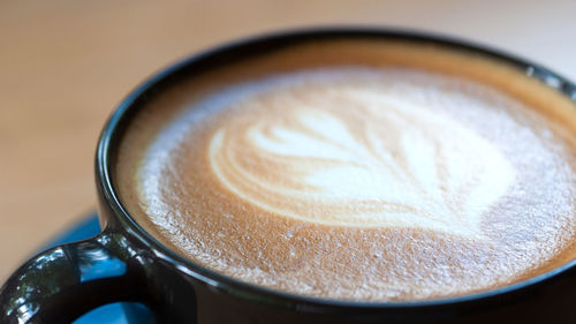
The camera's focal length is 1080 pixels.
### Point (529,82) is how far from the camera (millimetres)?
Roughly 212 mm from the viewpoint.

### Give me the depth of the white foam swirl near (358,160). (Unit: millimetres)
The depth is 191 mm.

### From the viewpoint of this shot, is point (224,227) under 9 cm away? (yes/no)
No.

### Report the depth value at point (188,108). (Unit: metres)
About 0.208 m from the camera.

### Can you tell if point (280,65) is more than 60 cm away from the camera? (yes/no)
No.

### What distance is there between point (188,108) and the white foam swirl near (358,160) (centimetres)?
It's about 3.7 cm.

